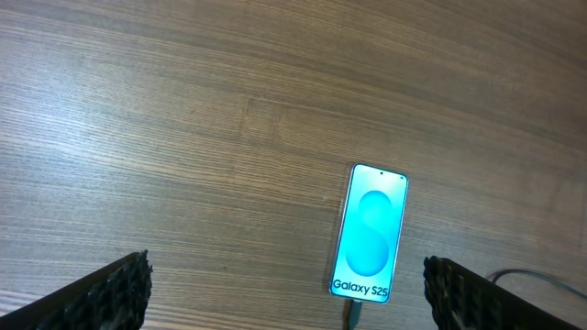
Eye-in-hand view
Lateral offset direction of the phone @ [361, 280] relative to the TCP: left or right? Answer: Right
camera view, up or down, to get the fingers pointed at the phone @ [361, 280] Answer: Down
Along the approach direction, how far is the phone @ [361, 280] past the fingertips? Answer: 6.5 inches
